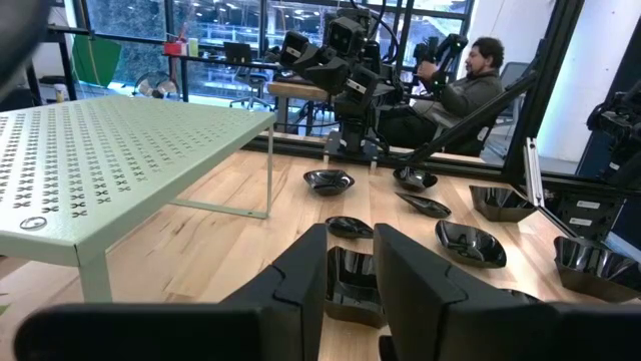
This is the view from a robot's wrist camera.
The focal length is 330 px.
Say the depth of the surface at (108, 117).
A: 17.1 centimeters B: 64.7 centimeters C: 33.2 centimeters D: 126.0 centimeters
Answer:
C
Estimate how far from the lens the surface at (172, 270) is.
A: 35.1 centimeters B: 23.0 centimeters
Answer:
A
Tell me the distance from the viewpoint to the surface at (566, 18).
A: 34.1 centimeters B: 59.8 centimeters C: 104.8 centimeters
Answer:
B
